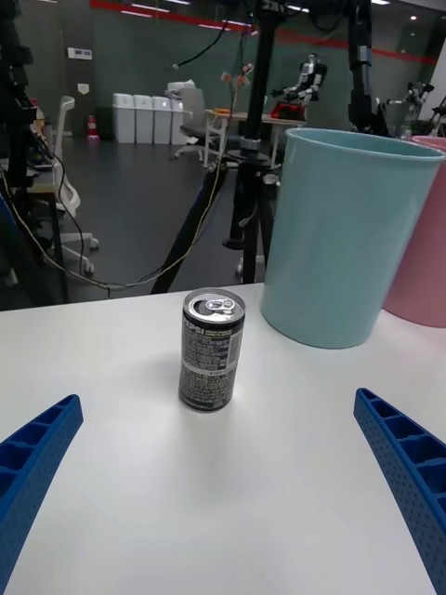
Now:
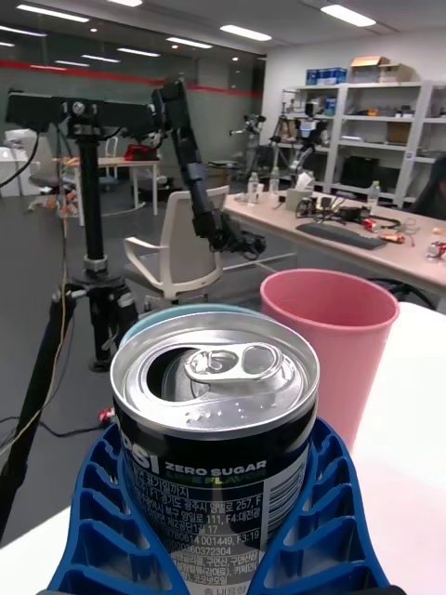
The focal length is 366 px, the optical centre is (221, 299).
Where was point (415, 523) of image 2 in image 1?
out of view
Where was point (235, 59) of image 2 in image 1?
[413, 18]
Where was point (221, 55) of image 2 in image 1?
[398, 13]
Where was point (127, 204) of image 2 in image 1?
hidden
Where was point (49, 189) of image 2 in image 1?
[195, 139]
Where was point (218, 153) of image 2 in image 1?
hidden
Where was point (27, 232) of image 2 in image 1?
[170, 175]
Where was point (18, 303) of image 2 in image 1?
[154, 228]
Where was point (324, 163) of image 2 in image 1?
out of view
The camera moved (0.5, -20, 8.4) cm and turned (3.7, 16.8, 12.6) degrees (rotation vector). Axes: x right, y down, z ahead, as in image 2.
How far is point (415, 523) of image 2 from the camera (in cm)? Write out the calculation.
Same point in image 1: out of view, so can't triangulate
Estimated depth ≈ 41.1 cm
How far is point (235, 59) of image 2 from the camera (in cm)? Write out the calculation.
Same point in image 1: (413, 18)
Lens distortion: small
Without the rotation = (413, 18) rotated by (-3.7, -16.8, -12.6) degrees = (233, 53)
Disparity in y = 53 - 59 = -6 px, too small to triangulate
Estimated depth ≈ 735.7 cm
